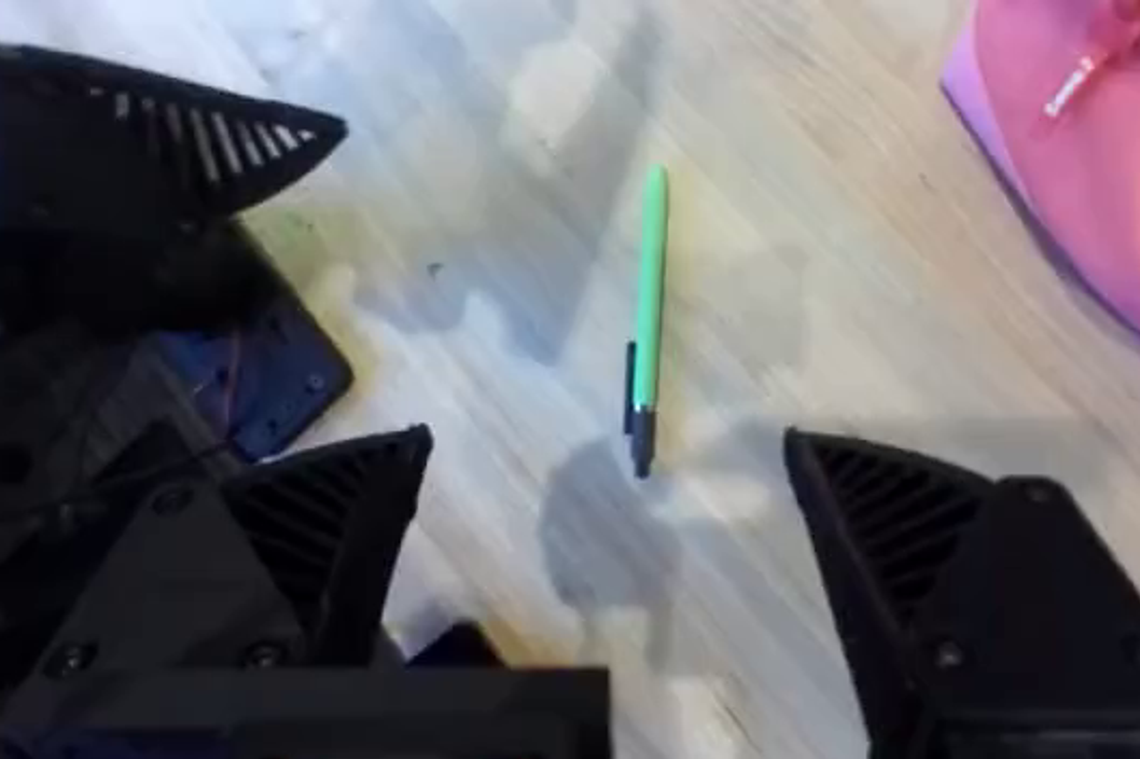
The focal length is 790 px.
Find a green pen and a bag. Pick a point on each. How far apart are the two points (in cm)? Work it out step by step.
Green pen: at (645, 348), depth ≈ 36.6 cm
Bag: at (1067, 78), depth ≈ 27.6 cm
Gap across the image ≈ 16.9 cm
Depth gap = 36.6 - 27.6 = 9.0 cm
Total distance = √(gap across the image² + depth gap²) = √(16.9² + 9.0²) = 19.1 cm
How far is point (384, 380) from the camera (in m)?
0.403
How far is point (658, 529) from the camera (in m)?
0.370
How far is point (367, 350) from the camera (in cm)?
40.6
